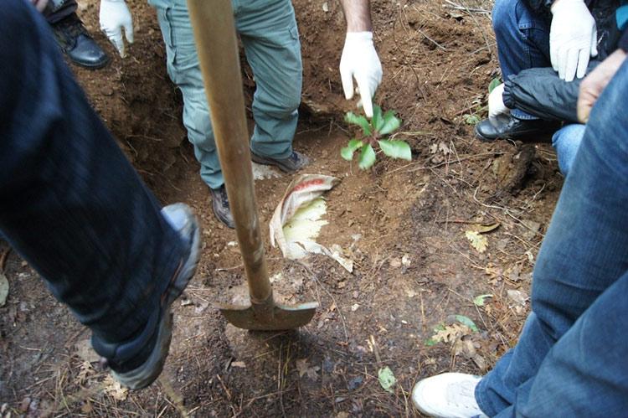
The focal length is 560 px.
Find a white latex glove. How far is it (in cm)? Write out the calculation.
Position in the image: (360, 68)
Edges: (357, 32), (367, 116)
Size in pixels = √((367 − 357)² + (116 − 32)²) = 85 px
True size ≈ 19.7 cm
Depth = focal length × true size / size in pixels = 560 × 19.7 / 85 = 129.8 cm
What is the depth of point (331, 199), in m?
1.885
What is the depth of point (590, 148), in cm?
84.9
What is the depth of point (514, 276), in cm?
141.7
